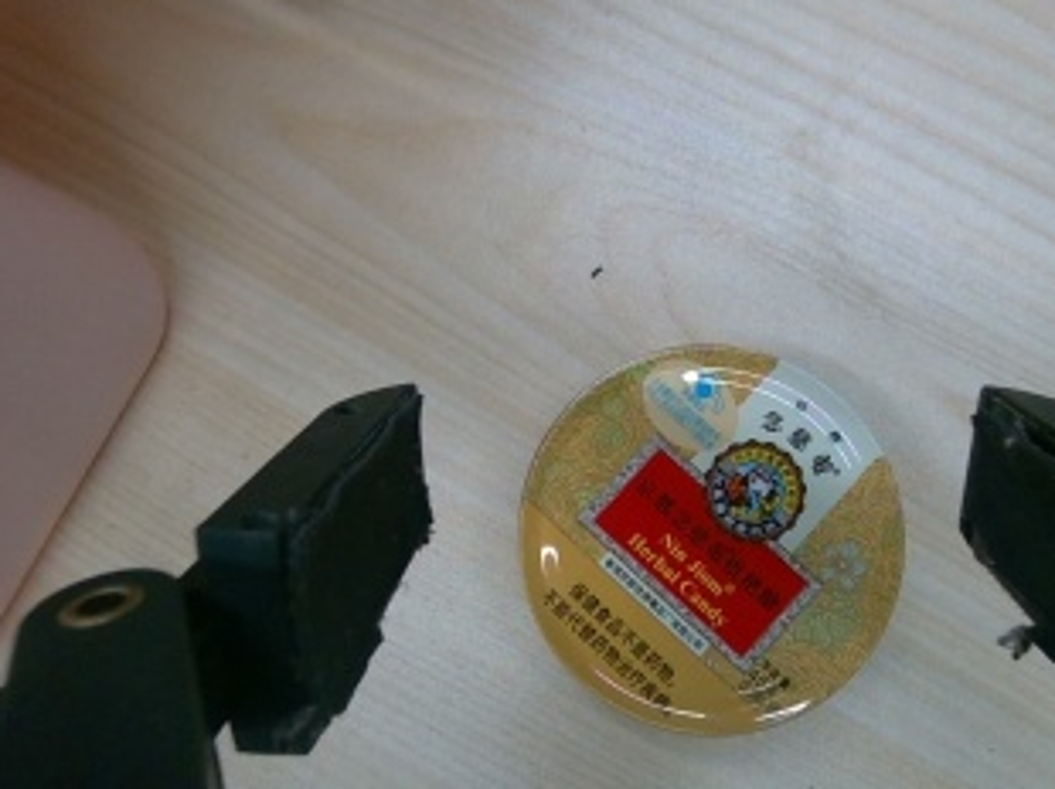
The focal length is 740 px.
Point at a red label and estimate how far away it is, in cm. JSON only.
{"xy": [726, 576], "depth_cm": 13.2}
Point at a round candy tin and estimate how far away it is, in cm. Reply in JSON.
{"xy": [712, 525], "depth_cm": 13.3}
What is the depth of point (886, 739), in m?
0.15
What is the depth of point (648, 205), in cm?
16.2
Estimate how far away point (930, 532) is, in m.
0.16
